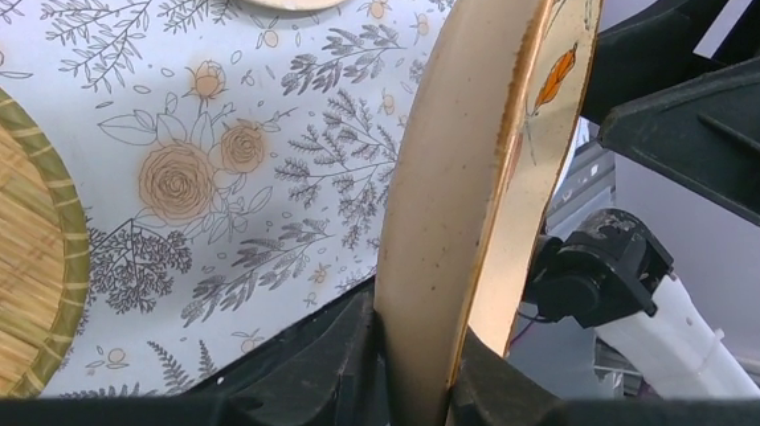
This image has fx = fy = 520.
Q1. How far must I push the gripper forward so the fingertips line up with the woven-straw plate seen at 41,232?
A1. Ignoring sideways offset, the woven-straw plate seen at 41,232 is ahead of the fingertips along the tool axis by 5.4 centimeters.

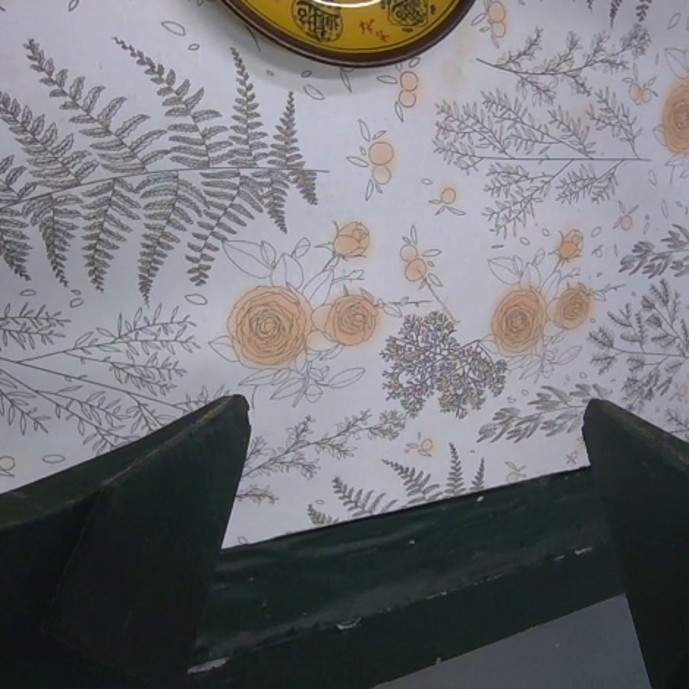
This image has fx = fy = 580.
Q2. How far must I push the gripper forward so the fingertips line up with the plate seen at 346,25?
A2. Ignoring sideways offset, the plate seen at 346,25 is ahead of the fingertips along the tool axis by 18.1 centimeters.

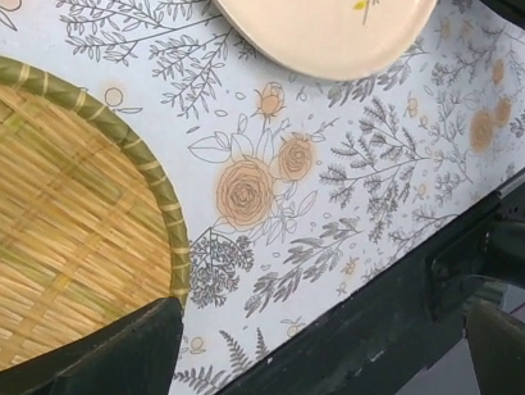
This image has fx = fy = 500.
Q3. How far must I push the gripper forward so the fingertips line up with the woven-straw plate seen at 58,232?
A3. Ignoring sideways offset, the woven-straw plate seen at 58,232 is ahead of the fingertips along the tool axis by 6.0 centimeters.

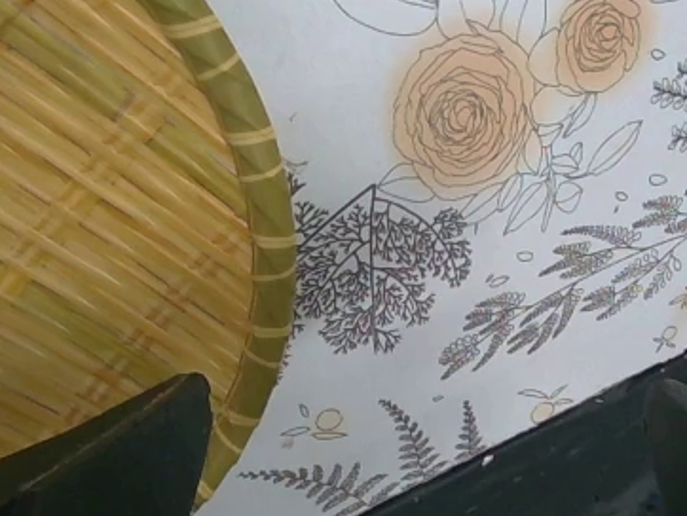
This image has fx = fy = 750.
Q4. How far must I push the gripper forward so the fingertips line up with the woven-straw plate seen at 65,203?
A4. Ignoring sideways offset, the woven-straw plate seen at 65,203 is ahead of the fingertips along the tool axis by 2.5 centimeters.

